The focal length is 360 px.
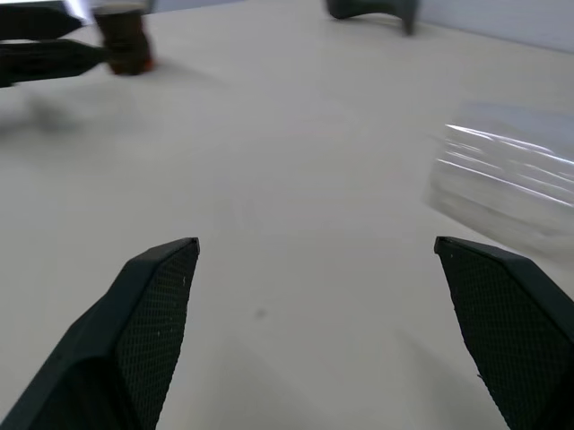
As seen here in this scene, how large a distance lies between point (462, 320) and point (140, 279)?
0.08 m

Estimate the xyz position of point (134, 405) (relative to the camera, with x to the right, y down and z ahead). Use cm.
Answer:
(-2.6, 3.3, 6.1)

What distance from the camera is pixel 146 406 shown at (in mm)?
65

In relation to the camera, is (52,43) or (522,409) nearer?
(522,409)

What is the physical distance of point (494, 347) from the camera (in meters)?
0.07

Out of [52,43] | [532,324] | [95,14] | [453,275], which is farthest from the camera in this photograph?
[95,14]

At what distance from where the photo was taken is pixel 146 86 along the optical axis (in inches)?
15.58

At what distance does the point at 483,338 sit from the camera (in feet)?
0.26

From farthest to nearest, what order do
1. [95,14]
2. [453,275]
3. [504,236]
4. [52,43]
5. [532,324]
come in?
1. [95,14]
2. [52,43]
3. [504,236]
4. [453,275]
5. [532,324]

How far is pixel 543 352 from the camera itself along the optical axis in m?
0.06

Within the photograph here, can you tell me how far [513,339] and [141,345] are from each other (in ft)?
0.23

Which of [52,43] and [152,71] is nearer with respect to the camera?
[52,43]

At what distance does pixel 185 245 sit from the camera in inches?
3.62

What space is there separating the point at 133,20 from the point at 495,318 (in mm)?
435

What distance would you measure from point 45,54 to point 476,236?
0.34 metres

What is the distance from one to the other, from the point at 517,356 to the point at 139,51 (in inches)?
17.69

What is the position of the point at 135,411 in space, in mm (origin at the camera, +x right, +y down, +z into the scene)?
(-26, 35, 61)

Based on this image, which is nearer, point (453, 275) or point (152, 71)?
point (453, 275)

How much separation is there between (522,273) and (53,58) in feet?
1.12

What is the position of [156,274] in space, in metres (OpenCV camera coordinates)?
(-0.026, 0.012, 0.071)

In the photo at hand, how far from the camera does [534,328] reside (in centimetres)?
6.3

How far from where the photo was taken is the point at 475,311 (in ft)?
0.27

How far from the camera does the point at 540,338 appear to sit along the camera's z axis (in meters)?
0.06
